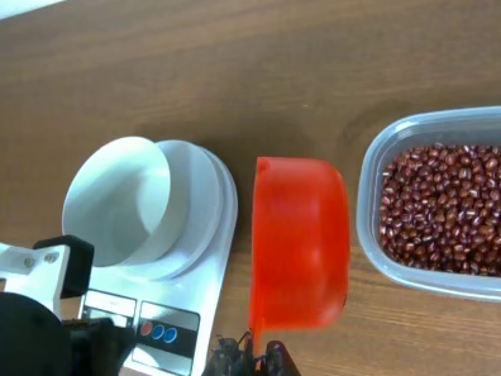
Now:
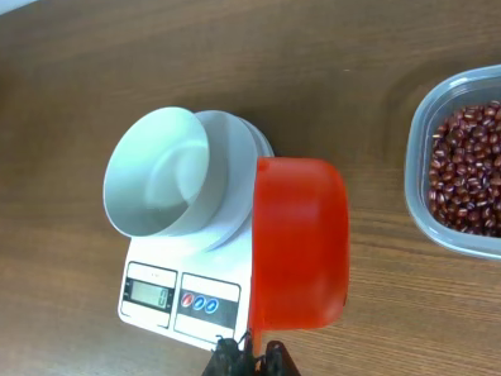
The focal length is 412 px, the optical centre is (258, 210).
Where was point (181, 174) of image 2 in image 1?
[142, 203]
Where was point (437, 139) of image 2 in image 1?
[386, 177]
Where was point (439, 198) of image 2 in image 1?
[389, 232]
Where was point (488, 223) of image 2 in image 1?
[433, 257]
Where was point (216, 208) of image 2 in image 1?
[177, 236]
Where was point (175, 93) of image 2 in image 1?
[138, 120]
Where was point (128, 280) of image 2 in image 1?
[85, 308]
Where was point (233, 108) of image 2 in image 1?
[195, 138]
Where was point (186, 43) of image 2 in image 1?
[151, 71]
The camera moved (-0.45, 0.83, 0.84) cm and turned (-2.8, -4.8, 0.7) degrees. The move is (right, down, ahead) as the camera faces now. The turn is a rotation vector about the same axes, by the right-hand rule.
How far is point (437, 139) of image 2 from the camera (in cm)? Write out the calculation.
In image 1: (386, 177)
Lens distortion: small
Corrected for the turn = (386, 177) rotated by (2.8, 4.8, -0.7) degrees = (425, 153)
Disparity in y = 153 − 139 = 14 px
Pixels from centre = 153 − 210 = -57 px
Depth = (focal length × move down − pixels from centre × move ahead) / disparity = (412 × 0.83 − (-57) × 0.84) / 14 = (341.96 − (-47.88)) / 14 = 389.84 / 14 = 27.8 cm
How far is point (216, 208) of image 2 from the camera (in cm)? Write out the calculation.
In image 1: (177, 236)
Lens distortion: small
Corrected for the turn = (177, 236) rotated by (2.8, 4.8, -0.7) degrees = (213, 216)
Disparity in y = 216 − 208 = 8 px, too small to triangulate
Depth ≈ 36.0 cm
